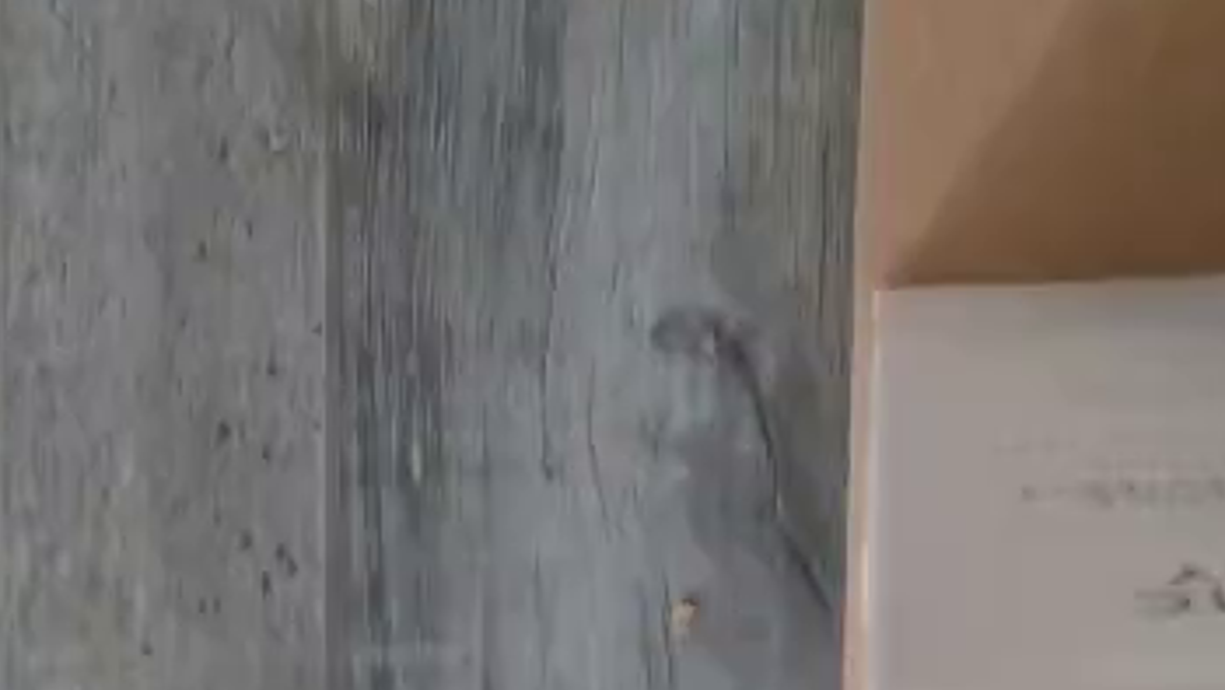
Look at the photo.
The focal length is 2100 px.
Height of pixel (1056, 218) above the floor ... 2.9in
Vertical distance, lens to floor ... 14.5in
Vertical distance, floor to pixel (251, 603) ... 0.0in
